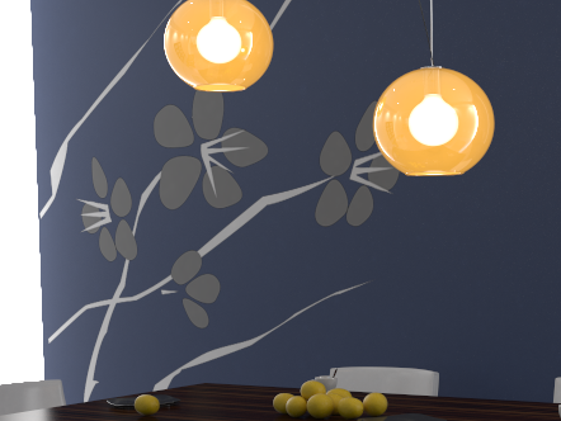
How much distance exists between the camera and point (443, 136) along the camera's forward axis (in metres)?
3.15

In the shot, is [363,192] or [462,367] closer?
[462,367]

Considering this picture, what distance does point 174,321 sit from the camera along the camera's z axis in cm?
605

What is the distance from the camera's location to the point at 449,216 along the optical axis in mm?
5013

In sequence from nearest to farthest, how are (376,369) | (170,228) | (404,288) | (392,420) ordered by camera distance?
(392,420)
(376,369)
(404,288)
(170,228)

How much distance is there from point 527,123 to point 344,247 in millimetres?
1101

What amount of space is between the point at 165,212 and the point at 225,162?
0.48 m

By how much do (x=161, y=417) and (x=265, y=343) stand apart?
6.71ft

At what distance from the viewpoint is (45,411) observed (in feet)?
12.8

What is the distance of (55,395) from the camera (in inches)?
186

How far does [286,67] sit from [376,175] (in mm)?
754

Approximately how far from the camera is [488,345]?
4880mm

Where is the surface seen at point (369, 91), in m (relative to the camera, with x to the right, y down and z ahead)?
(0.42, -0.55, 5.29)

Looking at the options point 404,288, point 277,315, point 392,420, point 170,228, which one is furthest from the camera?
point 170,228

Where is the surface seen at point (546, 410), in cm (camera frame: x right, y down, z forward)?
(84, 63, 349)

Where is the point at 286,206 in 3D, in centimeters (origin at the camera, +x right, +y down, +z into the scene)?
(3, -2, 559)

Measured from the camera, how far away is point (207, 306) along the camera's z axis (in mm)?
5905

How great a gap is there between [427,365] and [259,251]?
111cm

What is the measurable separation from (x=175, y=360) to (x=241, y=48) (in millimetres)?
2727

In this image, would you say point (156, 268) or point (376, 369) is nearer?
point (376, 369)

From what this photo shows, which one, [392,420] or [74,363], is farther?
[74,363]

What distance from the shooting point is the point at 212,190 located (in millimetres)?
5895

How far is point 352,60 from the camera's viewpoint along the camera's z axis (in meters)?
5.36
